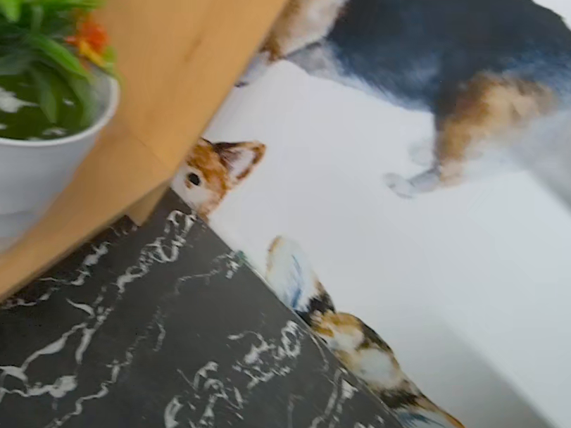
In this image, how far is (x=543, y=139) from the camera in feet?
1.37

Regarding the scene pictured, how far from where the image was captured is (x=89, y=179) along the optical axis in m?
0.35

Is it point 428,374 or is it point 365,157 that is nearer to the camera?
point 365,157

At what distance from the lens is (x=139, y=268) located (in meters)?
0.42

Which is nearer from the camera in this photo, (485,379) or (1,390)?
(1,390)

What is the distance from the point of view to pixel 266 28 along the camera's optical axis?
1.117 ft

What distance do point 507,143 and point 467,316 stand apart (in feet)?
0.54

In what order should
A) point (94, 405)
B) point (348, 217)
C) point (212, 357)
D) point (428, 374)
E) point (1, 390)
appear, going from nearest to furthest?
point (1, 390) → point (94, 405) → point (212, 357) → point (348, 217) → point (428, 374)

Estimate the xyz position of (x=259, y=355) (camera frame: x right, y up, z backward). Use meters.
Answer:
(-0.029, -0.128, -0.453)

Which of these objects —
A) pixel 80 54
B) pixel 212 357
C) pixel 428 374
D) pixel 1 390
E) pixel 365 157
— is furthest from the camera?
pixel 428 374

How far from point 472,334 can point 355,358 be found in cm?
12.5

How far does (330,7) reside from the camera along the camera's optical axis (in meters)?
0.43

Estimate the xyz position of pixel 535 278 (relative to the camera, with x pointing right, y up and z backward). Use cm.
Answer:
(21.4, -5.4, -46.2)

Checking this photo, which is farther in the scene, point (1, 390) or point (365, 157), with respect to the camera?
point (365, 157)

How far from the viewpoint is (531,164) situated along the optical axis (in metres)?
0.43

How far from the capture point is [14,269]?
263mm

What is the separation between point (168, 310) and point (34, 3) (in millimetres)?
284

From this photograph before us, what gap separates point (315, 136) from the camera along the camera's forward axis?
479mm

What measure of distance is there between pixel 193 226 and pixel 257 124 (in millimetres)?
121

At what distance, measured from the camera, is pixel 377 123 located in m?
0.46

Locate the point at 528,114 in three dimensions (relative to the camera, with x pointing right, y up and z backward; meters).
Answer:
(0.185, 0.073, -0.414)

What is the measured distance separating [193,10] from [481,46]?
8.94 inches

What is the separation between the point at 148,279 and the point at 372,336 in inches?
10.23
